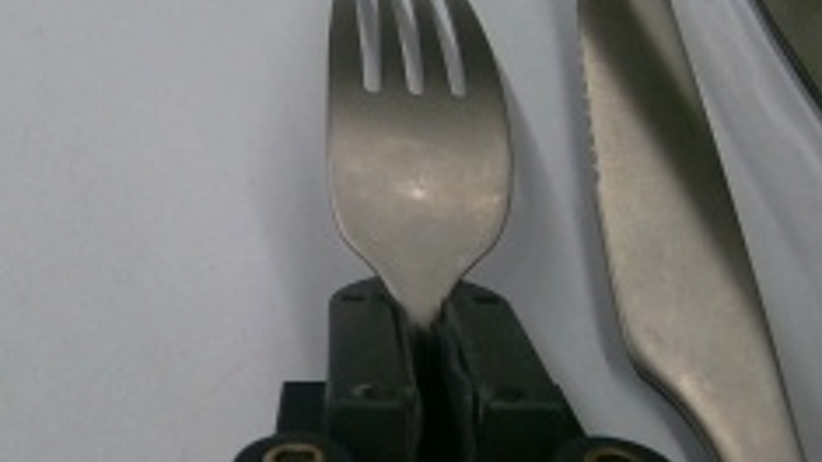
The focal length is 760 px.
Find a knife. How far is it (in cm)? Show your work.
Location: (697, 344)
Opposite edges: (609, 264), (736, 227)
Apparent span = sqrt((736 - 609)^2 + (264 - 227)^2) = 132 px
Real span ≈ 2.0 cm
Depth = focal length * real span / apparent span = 760 * 2.0 / 132 = 11.5 cm
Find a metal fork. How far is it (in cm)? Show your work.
Location: (414, 138)
Opposite edges: (330, 143), (508, 143)
Apparent span = 508 - 330 = 178 px
Real span ≈ 2.3 cm
Depth = focal length * real span / apparent span = 760 * 2.3 / 178 = 9.8 cm
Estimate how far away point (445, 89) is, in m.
0.097
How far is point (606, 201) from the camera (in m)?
0.115
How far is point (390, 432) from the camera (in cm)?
7.3
